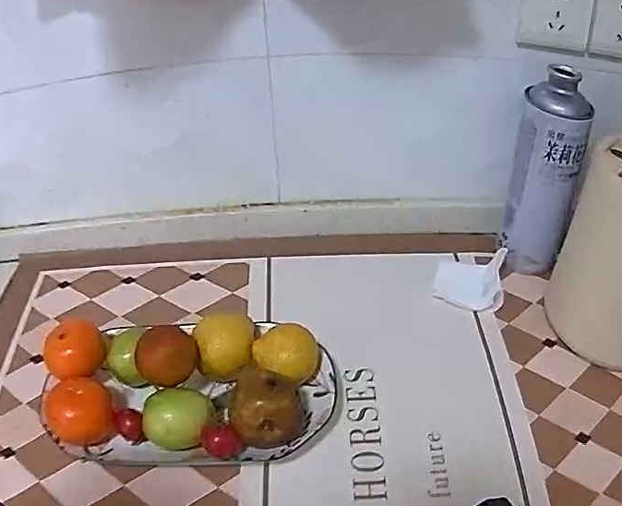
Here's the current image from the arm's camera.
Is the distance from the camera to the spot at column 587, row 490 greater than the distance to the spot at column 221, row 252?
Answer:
Nope.
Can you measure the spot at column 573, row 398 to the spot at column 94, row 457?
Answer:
Best guess: 0.459 m.
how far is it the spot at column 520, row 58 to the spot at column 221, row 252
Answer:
Approximately 0.420 m.
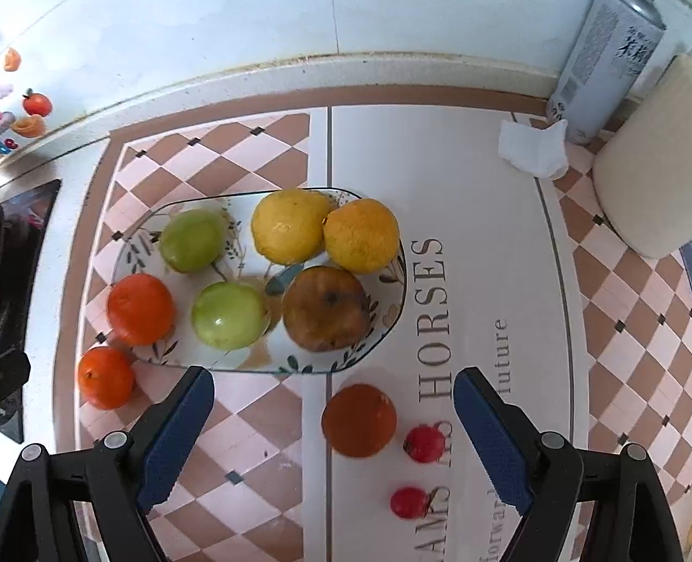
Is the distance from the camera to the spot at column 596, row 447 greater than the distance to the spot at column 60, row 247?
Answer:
Nope.
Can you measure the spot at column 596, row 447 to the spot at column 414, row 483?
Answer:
Best guess: 0.190 m.
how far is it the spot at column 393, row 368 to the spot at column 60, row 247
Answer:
Approximately 0.443 m.
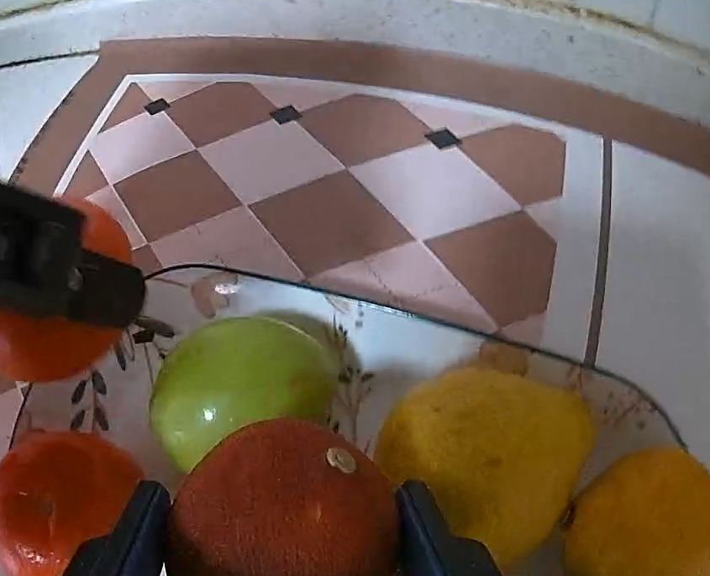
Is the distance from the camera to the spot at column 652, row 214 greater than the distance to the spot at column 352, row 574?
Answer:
Yep.
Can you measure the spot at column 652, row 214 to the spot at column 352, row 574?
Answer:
Best guess: 0.216 m.
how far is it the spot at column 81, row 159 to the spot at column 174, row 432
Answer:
Approximately 0.207 m.
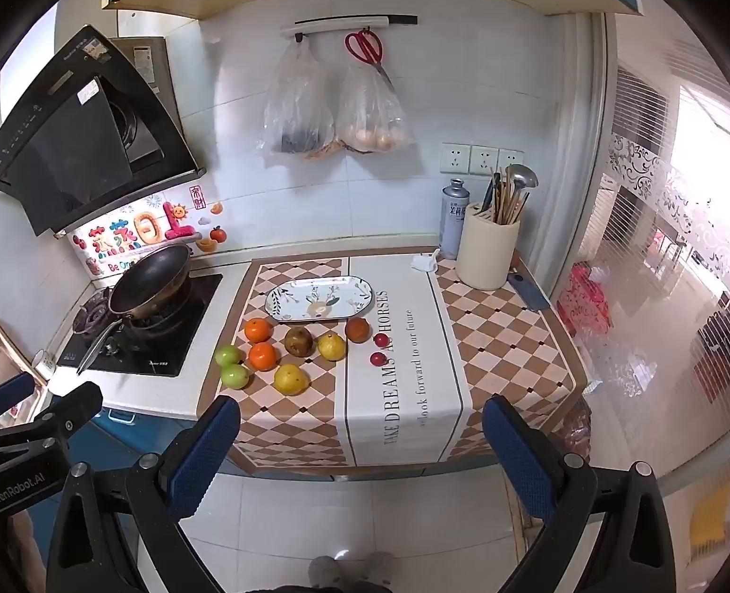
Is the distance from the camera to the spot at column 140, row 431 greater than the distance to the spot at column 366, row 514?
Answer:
Nope.
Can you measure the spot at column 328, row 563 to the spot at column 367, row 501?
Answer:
Best guess: 0.327 m.
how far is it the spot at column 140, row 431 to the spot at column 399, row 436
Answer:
Approximately 0.813 m.
